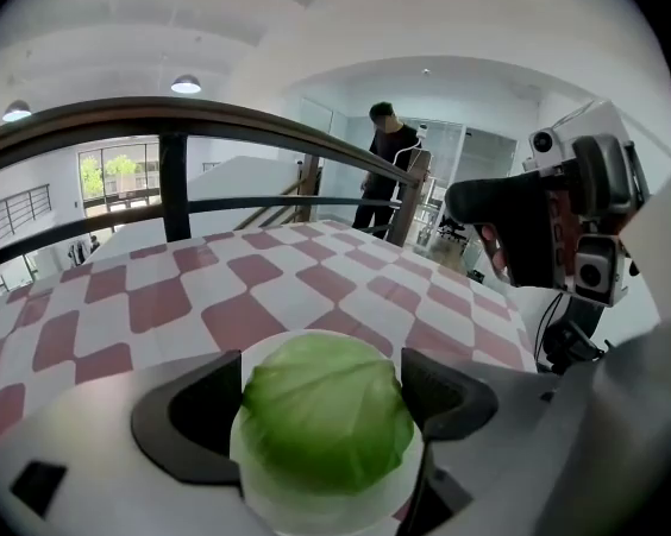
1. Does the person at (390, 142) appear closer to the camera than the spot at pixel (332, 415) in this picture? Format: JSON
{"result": false}
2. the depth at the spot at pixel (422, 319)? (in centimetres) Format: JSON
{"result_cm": 22.3}
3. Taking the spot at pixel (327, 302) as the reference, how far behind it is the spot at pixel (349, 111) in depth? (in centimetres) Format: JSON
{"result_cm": 278.8}
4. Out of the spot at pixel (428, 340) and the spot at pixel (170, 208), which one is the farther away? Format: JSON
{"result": "spot at pixel (170, 208)"}
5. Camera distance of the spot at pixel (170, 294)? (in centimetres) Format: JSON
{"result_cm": 16.6}
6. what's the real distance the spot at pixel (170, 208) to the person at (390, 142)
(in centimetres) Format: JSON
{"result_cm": 144.6}
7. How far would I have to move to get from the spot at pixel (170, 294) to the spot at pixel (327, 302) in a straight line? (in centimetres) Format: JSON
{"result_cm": 19.5}
